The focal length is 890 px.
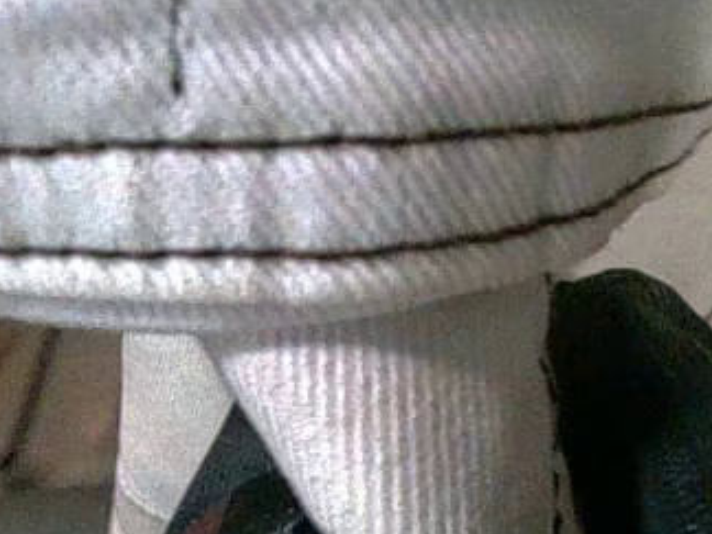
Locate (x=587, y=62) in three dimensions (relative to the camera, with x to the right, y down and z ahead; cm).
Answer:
(1.6, -1.4, 6.0)

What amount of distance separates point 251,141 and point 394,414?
19 mm

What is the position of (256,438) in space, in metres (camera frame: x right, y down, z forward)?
(-0.008, 0.013, 0.069)

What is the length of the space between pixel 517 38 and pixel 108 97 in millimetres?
27

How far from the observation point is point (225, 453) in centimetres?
7.0

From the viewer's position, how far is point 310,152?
5.4 cm

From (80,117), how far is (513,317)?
0.103 feet

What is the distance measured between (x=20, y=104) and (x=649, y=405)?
4.9 cm

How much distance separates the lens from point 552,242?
0.192ft

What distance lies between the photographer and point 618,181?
6.1 cm

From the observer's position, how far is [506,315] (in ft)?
0.19

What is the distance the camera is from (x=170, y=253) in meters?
0.06

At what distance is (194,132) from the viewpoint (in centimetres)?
5.5

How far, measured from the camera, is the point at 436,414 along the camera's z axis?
56mm

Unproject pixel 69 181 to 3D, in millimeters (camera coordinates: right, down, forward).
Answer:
(-19, -6, 60)

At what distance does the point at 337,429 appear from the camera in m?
0.06
